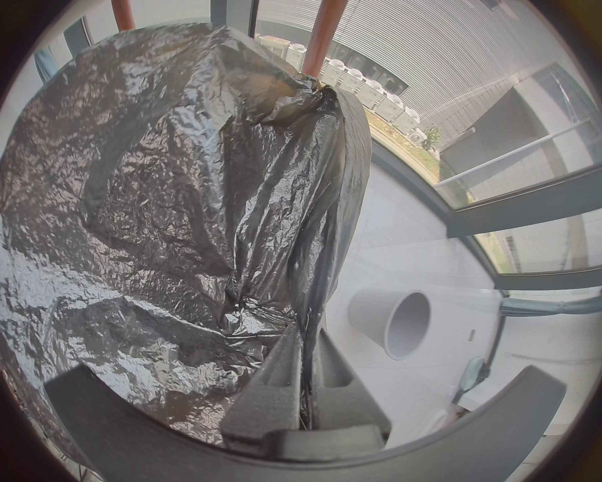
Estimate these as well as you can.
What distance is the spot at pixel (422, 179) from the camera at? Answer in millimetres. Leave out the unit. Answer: 743
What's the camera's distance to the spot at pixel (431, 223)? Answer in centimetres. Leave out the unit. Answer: 79.8
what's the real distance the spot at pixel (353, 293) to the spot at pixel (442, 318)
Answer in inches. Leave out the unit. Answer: 30.5
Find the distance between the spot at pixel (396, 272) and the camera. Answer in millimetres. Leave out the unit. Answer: 685
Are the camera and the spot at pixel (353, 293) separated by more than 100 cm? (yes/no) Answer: No.
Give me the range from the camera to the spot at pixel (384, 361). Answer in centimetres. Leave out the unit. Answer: 63.1
